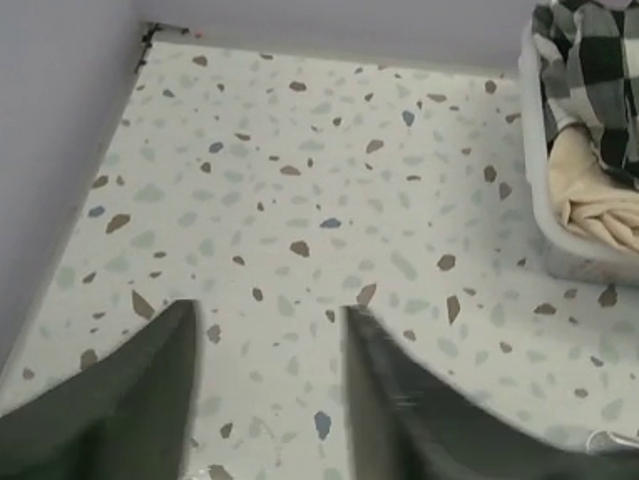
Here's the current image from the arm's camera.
lens-to-spot at (x=97, y=27) distance: 643 mm.
more remote of the spot at (x=549, y=343) and the spot at (x=298, y=99): The spot at (x=298, y=99).
the spot at (x=377, y=109) camera depth: 677 mm.
estimated depth of the spot at (x=358, y=221): 606 mm.
shallower of the spot at (x=24, y=139) and the spot at (x=260, y=191): The spot at (x=24, y=139).
the spot at (x=97, y=27) distance from the spot at (x=549, y=343): 520 mm.
